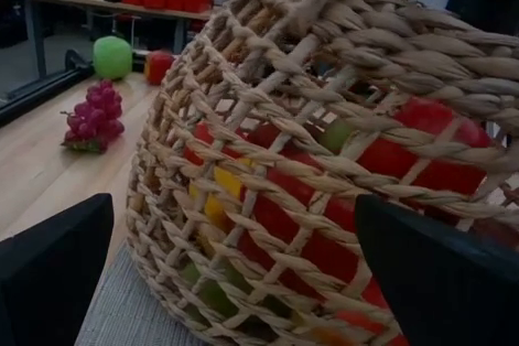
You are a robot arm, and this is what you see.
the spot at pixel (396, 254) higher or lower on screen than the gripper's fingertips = Lower.
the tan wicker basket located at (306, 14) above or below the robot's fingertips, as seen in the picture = Above.
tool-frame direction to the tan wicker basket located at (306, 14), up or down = Up.
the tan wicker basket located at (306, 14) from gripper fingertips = 9.1 centimetres.
